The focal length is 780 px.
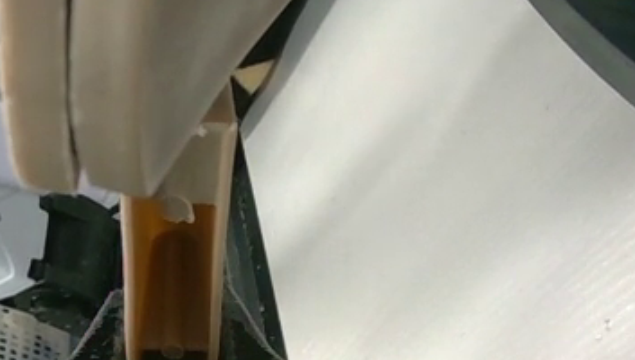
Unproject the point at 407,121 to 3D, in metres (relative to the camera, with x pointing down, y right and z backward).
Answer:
(-0.029, 0.043, -0.408)

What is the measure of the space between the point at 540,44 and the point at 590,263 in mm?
97

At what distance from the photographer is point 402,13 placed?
43.6 centimetres

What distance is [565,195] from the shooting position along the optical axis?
308mm

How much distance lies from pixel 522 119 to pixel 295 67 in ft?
0.743

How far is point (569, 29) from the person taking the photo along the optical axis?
0.237 m

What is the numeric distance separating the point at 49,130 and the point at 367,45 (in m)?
0.412

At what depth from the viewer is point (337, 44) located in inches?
19.39

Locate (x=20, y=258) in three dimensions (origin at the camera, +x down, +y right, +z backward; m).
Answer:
(0.049, -0.186, -0.462)

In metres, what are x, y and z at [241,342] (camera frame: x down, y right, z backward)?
(0.023, -0.011, -0.109)

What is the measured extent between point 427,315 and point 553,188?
83mm

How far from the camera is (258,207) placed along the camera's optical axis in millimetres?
540

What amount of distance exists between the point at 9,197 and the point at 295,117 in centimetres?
19.2

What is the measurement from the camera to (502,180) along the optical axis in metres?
0.338

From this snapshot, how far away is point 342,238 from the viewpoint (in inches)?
17.13

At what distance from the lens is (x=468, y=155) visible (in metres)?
0.362

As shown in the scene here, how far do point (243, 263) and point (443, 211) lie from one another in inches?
8.12

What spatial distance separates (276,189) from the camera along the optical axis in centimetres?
52.0
